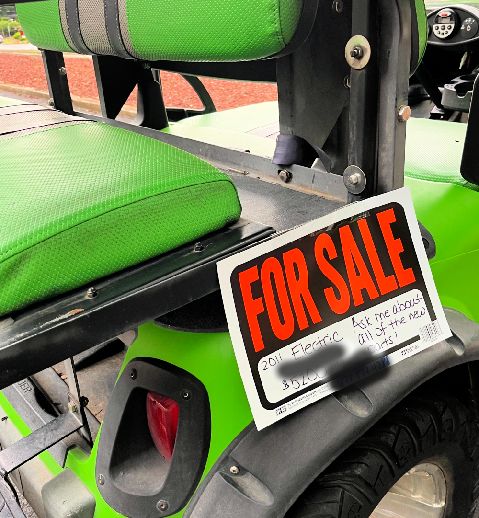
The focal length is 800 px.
**Nearer to camera: the for sale sign at <329, 304>, or the black strap at <299, 152>?**
for sale sign

**How far into the scene is the red tail light at <163, 422>, counting from the camera? (Unit: mm) Just the number.**
1239

**how far away is the metal washer at <363, 49> from the camera in this shot
(Unit: mm) Just the number.**
1087

**Report the depth value at the point at <297, 413>. (Unit: mm) Just the number.**
1122

**Where along the depth axis is the point at <313, 82>, counting from the camera? (Unit: mm) Just the number.**
1301

